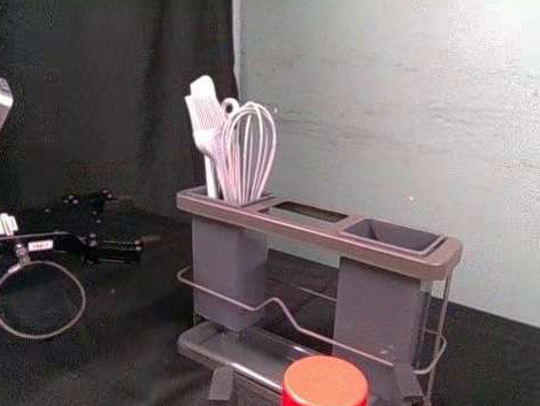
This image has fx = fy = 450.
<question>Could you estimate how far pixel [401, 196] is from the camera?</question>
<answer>34.7in.</answer>
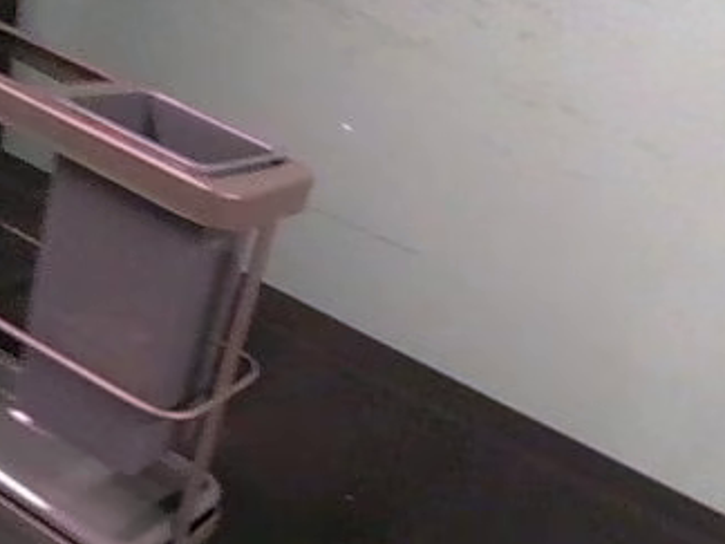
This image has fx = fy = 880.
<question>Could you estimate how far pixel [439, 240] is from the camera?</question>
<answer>33.9in.</answer>
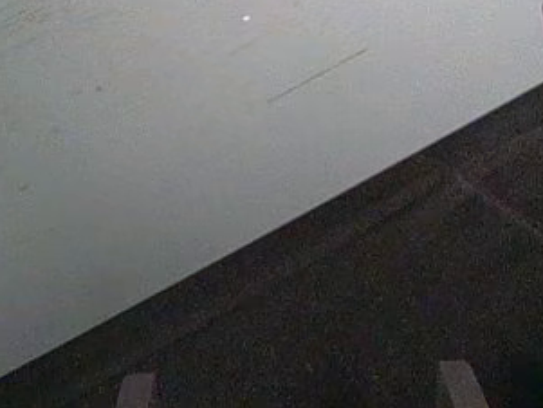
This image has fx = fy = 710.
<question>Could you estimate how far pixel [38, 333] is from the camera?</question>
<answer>29.7in.</answer>
